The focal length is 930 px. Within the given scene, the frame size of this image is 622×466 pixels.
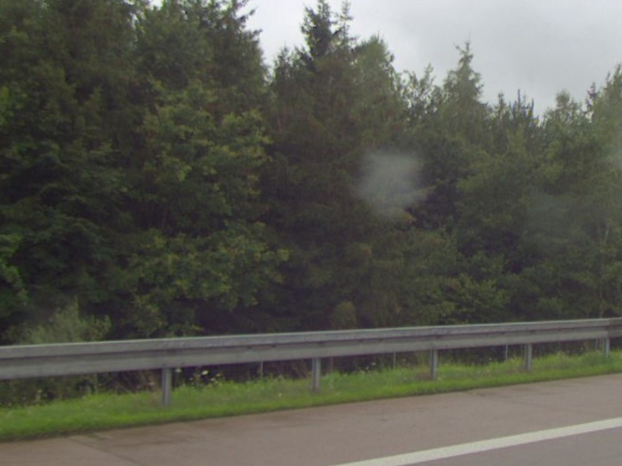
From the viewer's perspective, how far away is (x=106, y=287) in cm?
2507

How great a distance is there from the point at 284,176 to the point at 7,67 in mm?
8532

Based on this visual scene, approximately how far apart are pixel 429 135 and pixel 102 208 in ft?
67.5

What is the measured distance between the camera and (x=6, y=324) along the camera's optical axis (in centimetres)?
2481

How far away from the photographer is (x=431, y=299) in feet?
120

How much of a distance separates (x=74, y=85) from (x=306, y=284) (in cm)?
883

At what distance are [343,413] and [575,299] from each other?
99.0 feet

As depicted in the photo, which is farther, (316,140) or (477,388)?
(316,140)

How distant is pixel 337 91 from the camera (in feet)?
106

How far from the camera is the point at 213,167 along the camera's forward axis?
82.4 feet

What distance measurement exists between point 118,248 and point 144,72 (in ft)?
19.3

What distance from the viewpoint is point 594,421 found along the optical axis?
29.6 feet

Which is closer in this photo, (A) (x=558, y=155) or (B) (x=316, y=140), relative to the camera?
(B) (x=316, y=140)

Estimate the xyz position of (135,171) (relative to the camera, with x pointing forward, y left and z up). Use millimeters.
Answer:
(26252, 4794, 1631)

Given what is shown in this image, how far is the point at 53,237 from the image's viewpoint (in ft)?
79.2

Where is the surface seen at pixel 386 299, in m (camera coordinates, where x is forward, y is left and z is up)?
(30.40, -2.52, -2.12)

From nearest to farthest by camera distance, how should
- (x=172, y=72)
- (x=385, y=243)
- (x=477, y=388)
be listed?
1. (x=477, y=388)
2. (x=172, y=72)
3. (x=385, y=243)

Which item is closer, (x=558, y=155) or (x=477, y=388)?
(x=477, y=388)

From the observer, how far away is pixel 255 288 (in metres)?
26.0

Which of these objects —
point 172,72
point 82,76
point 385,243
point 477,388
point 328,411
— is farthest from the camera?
point 385,243

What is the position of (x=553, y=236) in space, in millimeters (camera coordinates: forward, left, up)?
(36893, -9818, -159)

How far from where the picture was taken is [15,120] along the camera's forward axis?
81.0 ft

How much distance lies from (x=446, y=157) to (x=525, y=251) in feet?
20.3
